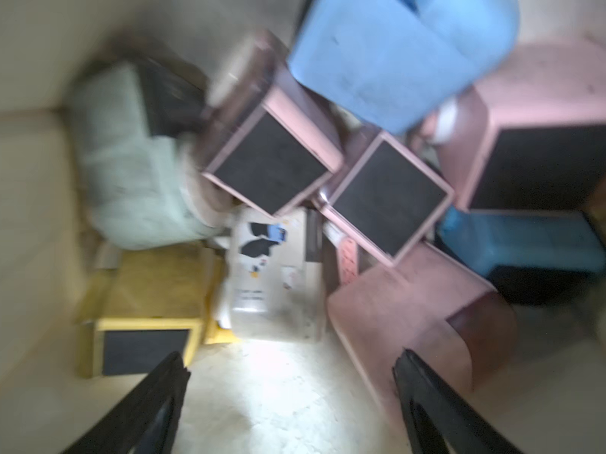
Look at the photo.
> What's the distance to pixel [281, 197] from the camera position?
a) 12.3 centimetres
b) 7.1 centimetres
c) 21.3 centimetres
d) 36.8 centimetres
a)
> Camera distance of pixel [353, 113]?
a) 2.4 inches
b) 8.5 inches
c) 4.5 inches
c)
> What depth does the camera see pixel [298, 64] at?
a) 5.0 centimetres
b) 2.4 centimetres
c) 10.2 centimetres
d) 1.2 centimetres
c)
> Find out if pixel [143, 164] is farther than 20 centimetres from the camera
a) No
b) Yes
a)
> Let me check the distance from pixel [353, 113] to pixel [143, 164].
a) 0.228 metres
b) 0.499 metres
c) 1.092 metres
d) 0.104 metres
d)
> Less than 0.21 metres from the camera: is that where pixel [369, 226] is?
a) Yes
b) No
a)
